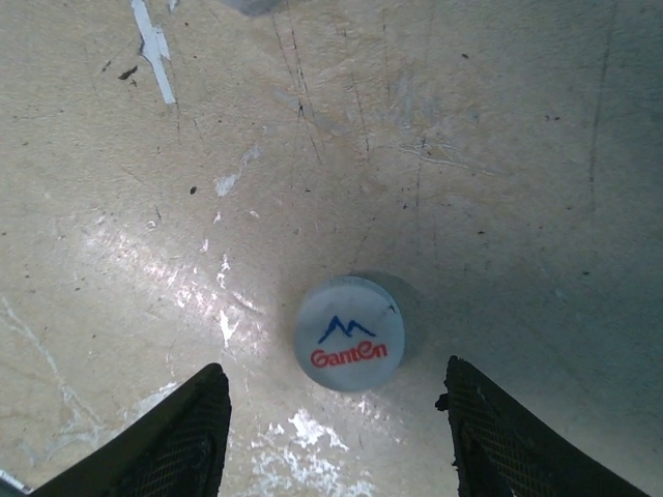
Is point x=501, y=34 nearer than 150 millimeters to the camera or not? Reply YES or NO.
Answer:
YES
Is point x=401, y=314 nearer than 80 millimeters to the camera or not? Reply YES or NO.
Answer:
NO
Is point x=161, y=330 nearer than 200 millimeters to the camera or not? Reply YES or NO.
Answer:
YES
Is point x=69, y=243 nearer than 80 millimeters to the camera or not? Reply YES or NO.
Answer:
NO
